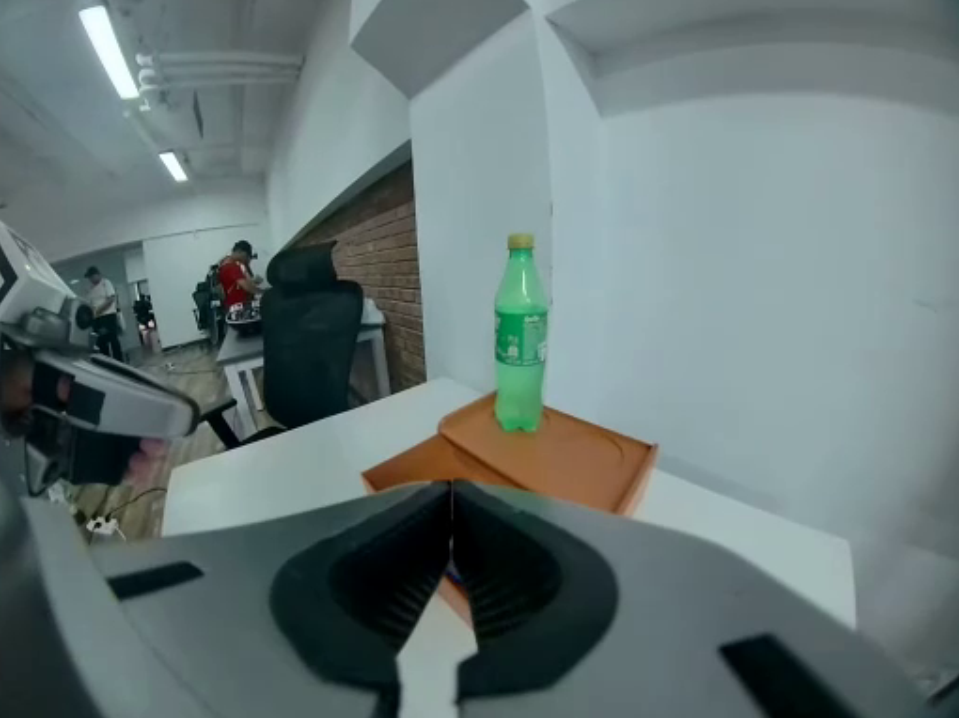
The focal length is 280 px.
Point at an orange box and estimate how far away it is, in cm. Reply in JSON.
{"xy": [578, 455], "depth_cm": 29.5}
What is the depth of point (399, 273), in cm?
121.2
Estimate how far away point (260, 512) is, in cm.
29.9
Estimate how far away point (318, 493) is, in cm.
34.1
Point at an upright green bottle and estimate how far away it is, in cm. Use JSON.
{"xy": [521, 337], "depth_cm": 30.3}
